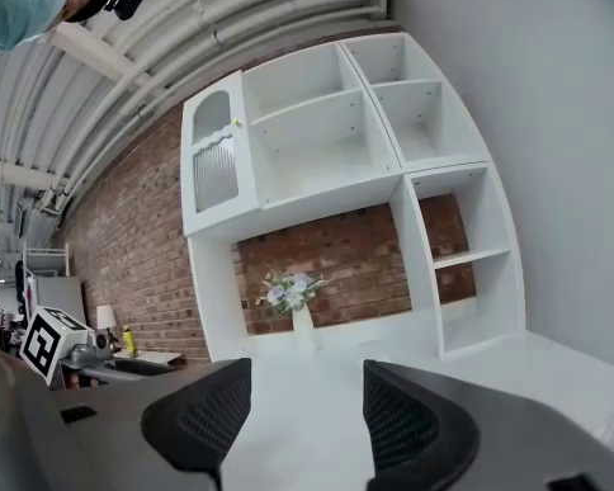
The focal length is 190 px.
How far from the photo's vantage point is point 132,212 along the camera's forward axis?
1.178 metres

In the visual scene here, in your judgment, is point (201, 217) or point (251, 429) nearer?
point (251, 429)

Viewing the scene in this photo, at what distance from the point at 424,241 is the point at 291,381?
541 mm

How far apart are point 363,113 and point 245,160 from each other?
1.463 feet

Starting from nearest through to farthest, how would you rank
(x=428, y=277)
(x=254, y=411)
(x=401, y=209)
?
(x=254, y=411) < (x=428, y=277) < (x=401, y=209)

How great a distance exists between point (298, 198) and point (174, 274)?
0.954 meters

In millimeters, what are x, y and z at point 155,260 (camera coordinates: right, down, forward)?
(-995, 76, 1059)

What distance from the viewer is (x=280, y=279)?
0.668 meters

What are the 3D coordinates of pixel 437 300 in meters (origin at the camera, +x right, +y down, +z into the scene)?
(0.339, 0.134, 0.430)

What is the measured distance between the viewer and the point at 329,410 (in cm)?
32.3

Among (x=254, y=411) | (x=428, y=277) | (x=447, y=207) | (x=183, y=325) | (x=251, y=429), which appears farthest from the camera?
(x=183, y=325)

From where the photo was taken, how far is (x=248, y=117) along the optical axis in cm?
62.1

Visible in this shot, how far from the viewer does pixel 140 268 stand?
43.10 inches

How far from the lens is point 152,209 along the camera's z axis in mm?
1113

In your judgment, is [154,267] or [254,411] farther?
[154,267]

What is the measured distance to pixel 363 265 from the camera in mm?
782

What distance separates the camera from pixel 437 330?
16.68 inches

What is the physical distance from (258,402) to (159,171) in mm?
1522

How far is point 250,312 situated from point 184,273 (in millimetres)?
486

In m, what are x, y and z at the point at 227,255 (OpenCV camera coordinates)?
(-0.352, 0.041, 0.813)

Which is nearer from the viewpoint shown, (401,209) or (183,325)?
(401,209)

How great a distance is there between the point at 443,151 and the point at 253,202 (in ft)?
2.425

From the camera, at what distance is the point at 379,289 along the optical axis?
755 millimetres
